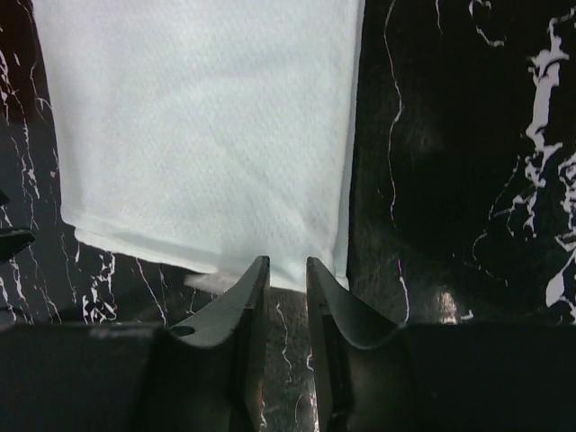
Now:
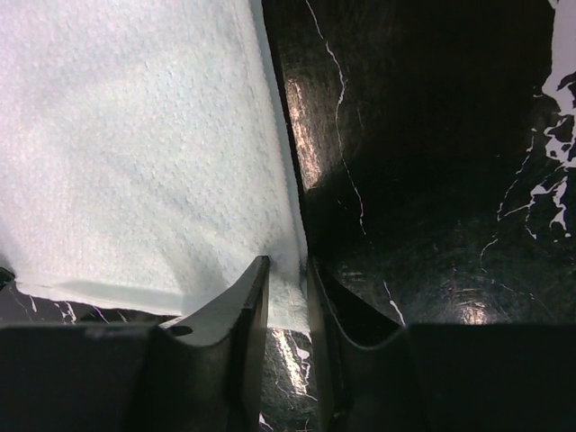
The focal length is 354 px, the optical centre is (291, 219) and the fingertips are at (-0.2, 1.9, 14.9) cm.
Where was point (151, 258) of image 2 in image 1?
[211, 217]
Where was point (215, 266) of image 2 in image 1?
[264, 231]
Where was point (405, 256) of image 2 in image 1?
[418, 239]
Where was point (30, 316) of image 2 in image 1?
[68, 266]
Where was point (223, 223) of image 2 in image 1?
[289, 194]
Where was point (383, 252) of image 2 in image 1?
[403, 235]
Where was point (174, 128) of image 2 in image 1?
[275, 120]
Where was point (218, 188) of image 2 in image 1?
[292, 167]
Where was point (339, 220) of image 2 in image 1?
[375, 206]
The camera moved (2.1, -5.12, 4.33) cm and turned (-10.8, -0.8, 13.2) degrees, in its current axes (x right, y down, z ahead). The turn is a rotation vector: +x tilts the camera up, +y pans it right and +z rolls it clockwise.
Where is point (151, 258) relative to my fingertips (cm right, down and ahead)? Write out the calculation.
In image 1: (211, 217)
Lens distortion: small
Corrected for the turn = (211, 217) rotated by (10.8, 0.8, -13.2) degrees = (209, 168)
Shift in y = 168 - 258 = -90 px
Pixels from centre = 168 - 219 = -51 px
Depth = (focal length · move down - pixels from centre · move ahead) / shift = (354 · (-5.12) - (-51) · 4.33) / (-90) = (-1812.48 - (-220.83)) / (-90) = -1591.65 / (-90) = 17.7 cm
Right of the camera = (x - centre x) · depth / focal length = (151 - 291) · 17.7 / 354 = -7.0 cm
Down from the camera = (y - centre y) · depth / focal length = (258 - 219) · 17.7 / 354 = 1.9 cm
Offset = (right, down, depth) - fingertips = (-7.0, 1.9, 17.7) - (-0.2, 1.9, 14.9) = (-6.8, 0.0, 2.8) cm
Between the fingers? no
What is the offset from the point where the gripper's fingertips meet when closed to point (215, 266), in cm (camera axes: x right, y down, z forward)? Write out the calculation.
In image 1: (264, 231)
Lens distortion: small
Corrected for the turn = (264, 231) rotated by (10.8, 0.8, -13.2) degrees = (264, 170)
Shift in y = 170 - 266 = -96 px
Pixels from centre = 170 - 219 = -49 px
Depth = (focal length · move down - pixels from centre · move ahead) / shift = (354 · (-5.12) - (-49) · 4.33) / (-96) = (-1812.48 - (-212.17)) / (-96) = -1600.31 / (-96) = 16.7 cm
Right of the camera = (x - centre x) · depth / focal length = (215 - 291) · 16.7 / 354 = -3.6 cm
Down from the camera = (y - centre y) · depth / focal length = (266 - 219) · 16.7 / 354 = 2.2 cm
Offset = (right, down, depth) - fingertips = (-3.6, 2.2, 16.7) - (-0.2, 1.9, 14.9) = (-3.4, 0.3, 1.8) cm
Between the fingers? maybe
